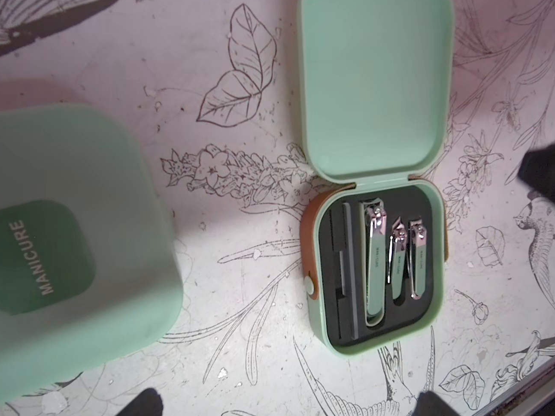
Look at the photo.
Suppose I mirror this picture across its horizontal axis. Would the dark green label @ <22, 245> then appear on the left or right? left
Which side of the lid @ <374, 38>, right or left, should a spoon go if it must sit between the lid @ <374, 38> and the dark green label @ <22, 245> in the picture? left
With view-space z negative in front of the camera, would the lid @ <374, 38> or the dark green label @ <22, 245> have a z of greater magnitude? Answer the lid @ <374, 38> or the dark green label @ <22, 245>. the lid
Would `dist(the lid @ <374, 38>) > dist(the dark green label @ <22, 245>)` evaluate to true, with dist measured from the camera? yes
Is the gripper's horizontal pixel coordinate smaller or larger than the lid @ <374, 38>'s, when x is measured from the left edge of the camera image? smaller
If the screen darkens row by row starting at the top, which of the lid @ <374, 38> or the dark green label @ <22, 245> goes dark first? the lid
